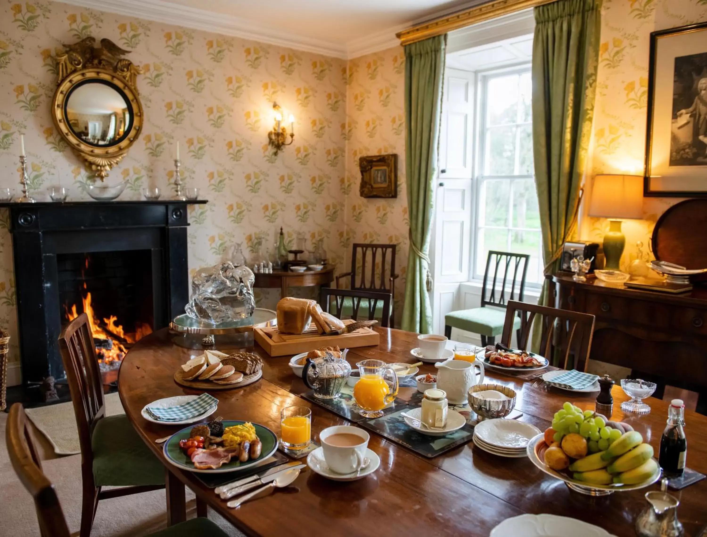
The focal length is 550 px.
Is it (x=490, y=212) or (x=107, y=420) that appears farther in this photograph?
(x=490, y=212)

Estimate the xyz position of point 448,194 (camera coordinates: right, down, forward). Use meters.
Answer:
(0.81, -0.63, 4.72)

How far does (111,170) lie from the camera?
4.08 metres

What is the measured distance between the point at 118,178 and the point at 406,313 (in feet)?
8.17

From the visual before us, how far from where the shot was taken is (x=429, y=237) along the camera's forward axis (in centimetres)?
461

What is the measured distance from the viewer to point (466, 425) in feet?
5.14

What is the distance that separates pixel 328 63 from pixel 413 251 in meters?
1.99

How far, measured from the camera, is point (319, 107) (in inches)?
202

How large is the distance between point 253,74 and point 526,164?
7.93 feet

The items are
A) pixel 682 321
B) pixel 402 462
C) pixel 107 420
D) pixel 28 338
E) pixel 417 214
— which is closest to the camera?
pixel 402 462

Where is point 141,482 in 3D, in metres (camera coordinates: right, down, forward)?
(-0.73, 0.74, 1.90)

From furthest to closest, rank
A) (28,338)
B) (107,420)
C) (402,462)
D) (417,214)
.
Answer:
(417,214) → (28,338) → (107,420) → (402,462)

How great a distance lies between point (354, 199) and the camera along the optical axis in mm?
5355

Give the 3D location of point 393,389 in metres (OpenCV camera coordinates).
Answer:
(0.12, 0.37, 1.69)

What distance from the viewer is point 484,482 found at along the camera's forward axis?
1.27m

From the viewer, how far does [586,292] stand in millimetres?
3154

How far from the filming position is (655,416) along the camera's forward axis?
1.65 m

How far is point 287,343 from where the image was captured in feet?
7.22

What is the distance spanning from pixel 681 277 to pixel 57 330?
3976mm

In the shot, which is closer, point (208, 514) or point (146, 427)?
point (146, 427)

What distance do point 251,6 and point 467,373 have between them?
3545mm

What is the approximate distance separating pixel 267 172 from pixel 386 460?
3861 mm

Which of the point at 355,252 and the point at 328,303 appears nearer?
the point at 328,303
